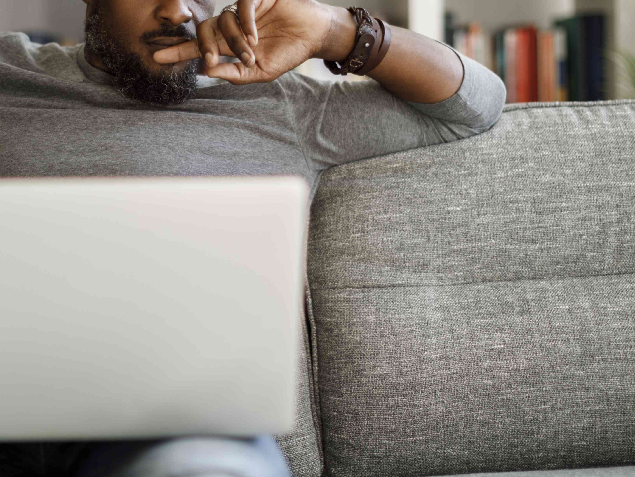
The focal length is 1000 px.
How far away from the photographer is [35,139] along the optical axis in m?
1.35

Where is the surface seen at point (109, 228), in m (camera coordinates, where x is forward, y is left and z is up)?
(0.80, 0.17, 0.01)

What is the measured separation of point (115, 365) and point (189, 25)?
2.63 feet

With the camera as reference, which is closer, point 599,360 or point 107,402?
point 107,402

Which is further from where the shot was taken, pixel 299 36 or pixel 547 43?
pixel 547 43

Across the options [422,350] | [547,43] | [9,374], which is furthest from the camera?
[547,43]

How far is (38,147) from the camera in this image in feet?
4.39

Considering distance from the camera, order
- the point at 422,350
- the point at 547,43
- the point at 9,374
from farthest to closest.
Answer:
the point at 547,43
the point at 422,350
the point at 9,374

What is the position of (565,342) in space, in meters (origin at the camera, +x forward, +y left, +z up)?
(1.39, -0.33, -0.14)

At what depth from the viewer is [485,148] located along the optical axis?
4.81 ft

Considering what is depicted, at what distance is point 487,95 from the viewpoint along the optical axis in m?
1.46

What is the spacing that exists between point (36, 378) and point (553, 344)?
2.58ft

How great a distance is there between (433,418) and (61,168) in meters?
0.59

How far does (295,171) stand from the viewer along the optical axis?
1.42 metres

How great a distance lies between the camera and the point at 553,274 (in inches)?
56.9

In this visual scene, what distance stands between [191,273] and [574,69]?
2393 millimetres

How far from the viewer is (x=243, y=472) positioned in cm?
89

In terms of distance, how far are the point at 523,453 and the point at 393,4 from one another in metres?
1.92

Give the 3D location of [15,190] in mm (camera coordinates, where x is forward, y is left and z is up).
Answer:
(783, 241, 38)

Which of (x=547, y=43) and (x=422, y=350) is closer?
(x=422, y=350)

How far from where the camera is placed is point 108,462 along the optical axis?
0.94 m

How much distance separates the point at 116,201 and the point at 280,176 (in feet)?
1.85

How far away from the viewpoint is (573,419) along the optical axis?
53.8 inches
